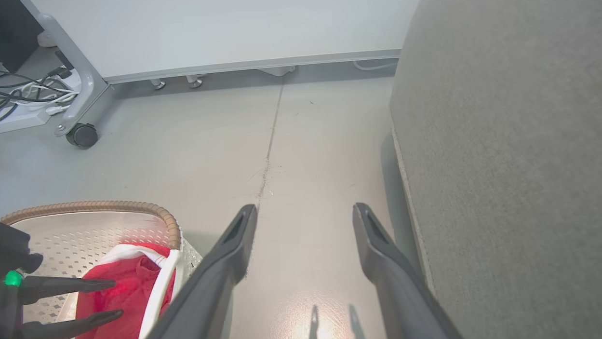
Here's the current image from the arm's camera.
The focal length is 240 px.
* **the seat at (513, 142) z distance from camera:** 0.123 m
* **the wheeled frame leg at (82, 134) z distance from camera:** 0.543 m
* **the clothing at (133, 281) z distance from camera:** 0.283 m
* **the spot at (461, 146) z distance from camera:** 0.168 m
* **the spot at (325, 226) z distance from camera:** 0.376 m
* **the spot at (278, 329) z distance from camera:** 0.302 m
